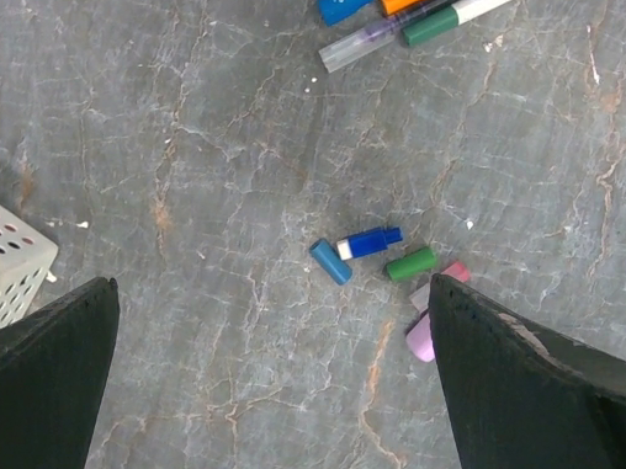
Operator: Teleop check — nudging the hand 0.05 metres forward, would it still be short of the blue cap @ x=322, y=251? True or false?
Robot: True
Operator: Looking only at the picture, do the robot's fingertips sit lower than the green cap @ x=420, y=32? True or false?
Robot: True
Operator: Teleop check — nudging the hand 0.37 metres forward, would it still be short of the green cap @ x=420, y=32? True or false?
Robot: False
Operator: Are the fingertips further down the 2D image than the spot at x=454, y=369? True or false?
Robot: False
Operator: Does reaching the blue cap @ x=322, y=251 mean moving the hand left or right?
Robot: Right
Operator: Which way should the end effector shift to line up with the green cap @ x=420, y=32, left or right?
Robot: Right
